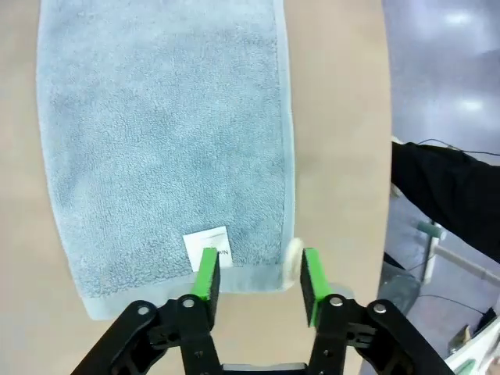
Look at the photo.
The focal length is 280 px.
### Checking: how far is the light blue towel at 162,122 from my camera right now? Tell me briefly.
About 18.0 cm.

